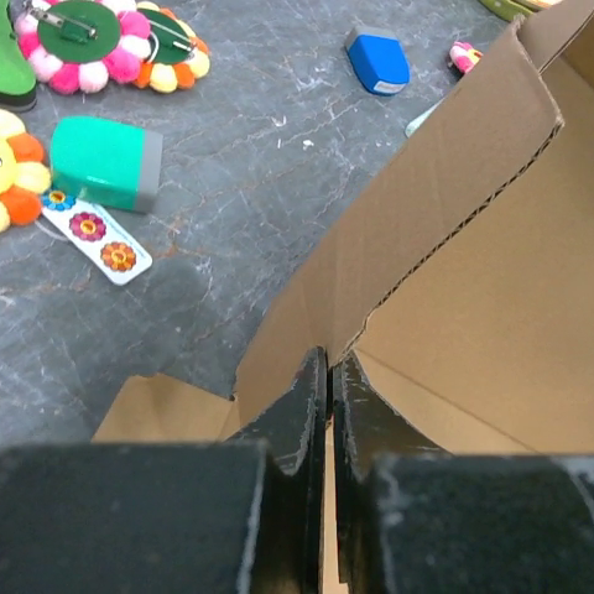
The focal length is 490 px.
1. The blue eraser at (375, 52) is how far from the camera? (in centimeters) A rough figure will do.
39cm.
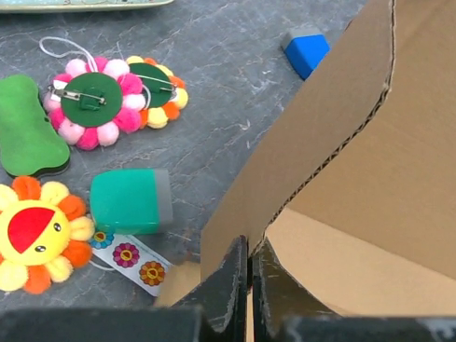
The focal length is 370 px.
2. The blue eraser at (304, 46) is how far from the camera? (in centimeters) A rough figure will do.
37cm.
